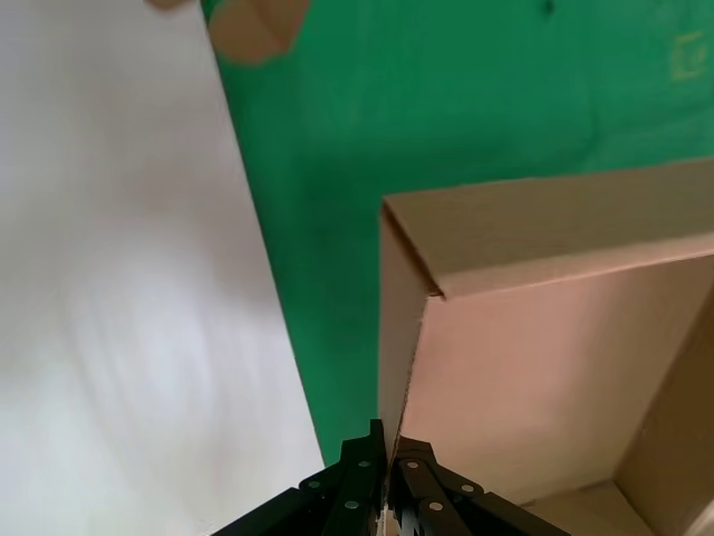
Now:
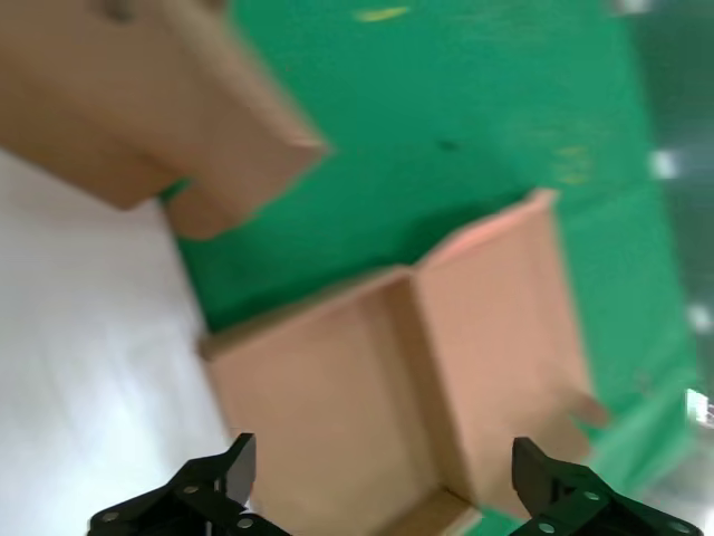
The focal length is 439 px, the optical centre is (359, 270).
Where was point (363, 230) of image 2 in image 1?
[434, 85]
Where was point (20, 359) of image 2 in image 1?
[24, 163]
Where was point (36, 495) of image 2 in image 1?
[37, 325]
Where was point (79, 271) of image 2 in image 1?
[98, 70]
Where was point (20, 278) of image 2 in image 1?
[27, 64]
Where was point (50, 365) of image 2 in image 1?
[59, 178]
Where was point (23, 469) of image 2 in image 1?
[24, 294]
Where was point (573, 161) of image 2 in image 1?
[690, 48]
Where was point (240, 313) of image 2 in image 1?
[282, 157]
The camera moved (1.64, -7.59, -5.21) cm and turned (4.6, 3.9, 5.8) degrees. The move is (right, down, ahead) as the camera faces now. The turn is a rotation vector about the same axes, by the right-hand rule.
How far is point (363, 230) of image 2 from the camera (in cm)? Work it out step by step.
In image 1: (434, 85)
Lens distortion: small
With the camera's turn undone = (434, 85) rotated by (-4.6, -3.9, -5.8) degrees = (385, 122)
Parallax in y = 122 - 230 = -108 px
Pixels from centre = 122 - 270 = -148 px
Depth = (focal length * move down - pixels from centre * move ahead) / parallax = (439 * (-7.59) - (-148) * (-5.21)) / (-108) = (-3332.01 - 771.08) / (-108) = -4103.09 / (-108) = 38.0 cm
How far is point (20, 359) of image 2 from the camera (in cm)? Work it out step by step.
In image 1: (24, 163)
Lens distortion: small
With the camera's turn undone = (24, 163) rotated by (-4.6, -3.9, -5.8) degrees = (-29, 232)
Parallax in y = 232 - 359 = -127 px
Pixels from centre = 232 - 270 = -38 px
Depth = (focal length * move down - pixels from centre * move ahead) / parallax = (439 * (-7.59) - (-38) * (-5.21)) / (-127) = (-3332.01 - 197.98) / (-127) = -3529.99 / (-127) = 27.8 cm
